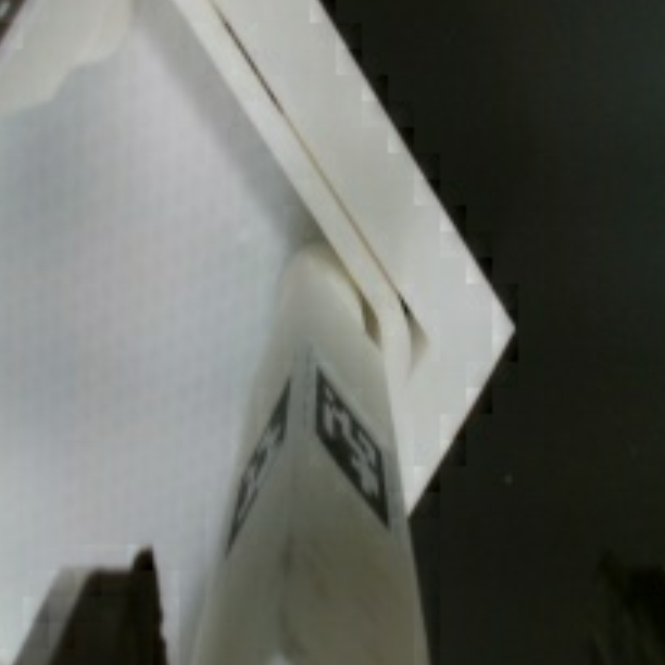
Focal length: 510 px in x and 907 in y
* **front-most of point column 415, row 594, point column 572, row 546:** point column 415, row 594
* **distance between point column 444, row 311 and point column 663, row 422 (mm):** 109
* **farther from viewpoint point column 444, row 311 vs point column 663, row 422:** point column 663, row 422
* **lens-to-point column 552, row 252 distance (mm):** 198
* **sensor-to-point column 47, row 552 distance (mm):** 214
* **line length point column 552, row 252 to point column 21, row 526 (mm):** 220
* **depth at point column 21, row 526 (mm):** 212
